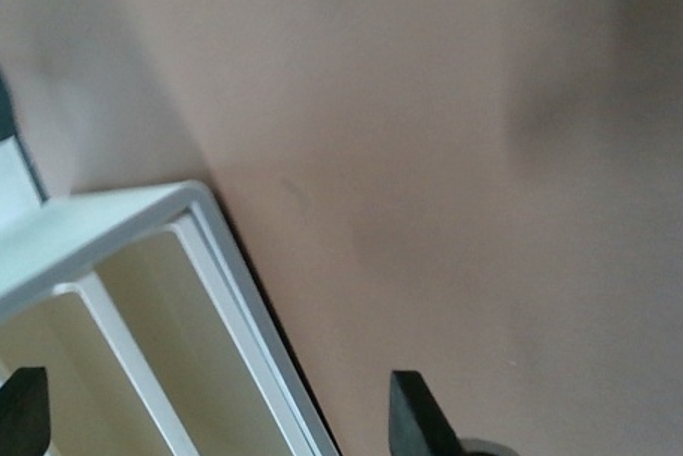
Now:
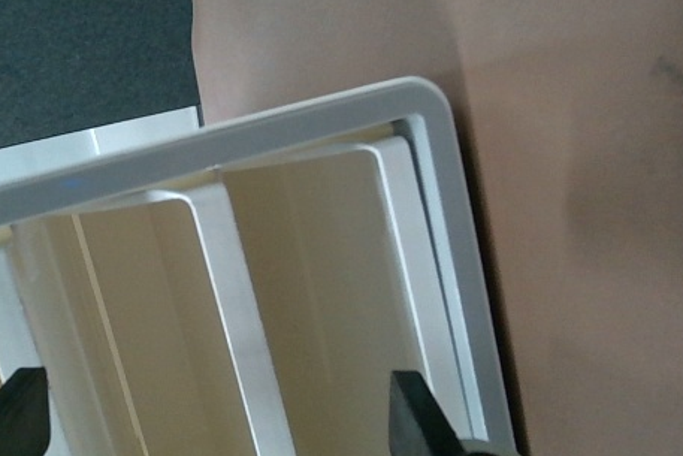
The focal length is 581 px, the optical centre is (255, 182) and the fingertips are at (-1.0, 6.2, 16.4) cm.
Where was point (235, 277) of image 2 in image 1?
[120, 333]
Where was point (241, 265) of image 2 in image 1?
[121, 323]
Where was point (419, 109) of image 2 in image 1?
[195, 199]
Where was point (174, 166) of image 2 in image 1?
[64, 270]
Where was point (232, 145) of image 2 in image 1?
[95, 248]
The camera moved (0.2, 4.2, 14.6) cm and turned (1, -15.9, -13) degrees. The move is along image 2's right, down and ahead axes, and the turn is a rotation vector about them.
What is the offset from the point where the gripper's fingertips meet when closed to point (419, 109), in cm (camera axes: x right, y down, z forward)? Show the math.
Same point in image 1: (195, 199)
Lens distortion: small
With the camera's turn undone = (195, 199) rotated by (-1, 15.9, 13) degrees = (353, 214)
Parallax in y = 214 - 109 = 105 px
Pixels from centre = 214 - 182 = 32 px
Depth = (focal length · move down - pixels from centre · move ahead) / parallax = (581 · 4.2 - 32 · 14.6) / 105 = (2440.2 - 467.2) / 105 = 1973 / 105 = 18.8 cm
Right of the camera = (x - centre x) · depth / focal length = (419 - 255) · 18.8 / 581 = 5.3 cm
Down from the camera = (y - centre y) · depth / focal length = (109 - 182) · 18.8 / 581 = -2.4 cm
From the fingertips = (right, down, depth) - fingertips = (5.3, -2.4, 18.8) - (-1.0, 6.2, 16.4) = (6.3, -8.6, 2.4) cm
Would closing now pinch that exact spot? no
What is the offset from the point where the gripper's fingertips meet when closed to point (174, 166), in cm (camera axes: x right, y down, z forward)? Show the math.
Same point in image 1: (64, 270)
Lens distortion: small
With the camera's turn undone = (64, 270) rotated by (-1, 15.9, 13) degrees = (215, 250)
Parallax in y = 250 - 166 = 84 px
Pixels from centre = 250 - 182 = 68 px
Depth = (focal length · move down - pixels from centre · move ahead) / parallax = (581 · 4.2 - 68 · 14.6) / 84 = (2440.2 - 992.8) / 84 = 1447.4 / 84 = 17.2 cm
Right of the camera = (x - centre x) · depth / focal length = (174 - 255) · 17.2 / 581 = -2.4 cm
Down from the camera = (y - centre y) · depth / focal length = (166 - 182) · 17.2 / 581 = -0.5 cm
From the fingertips = (right, down, depth) - fingertips = (-2.4, -0.5, 17.2) - (-1.0, 6.2, 16.4) = (-1.4, -6.7, 0.8) cm
Would closing now pinch that exact spot? no
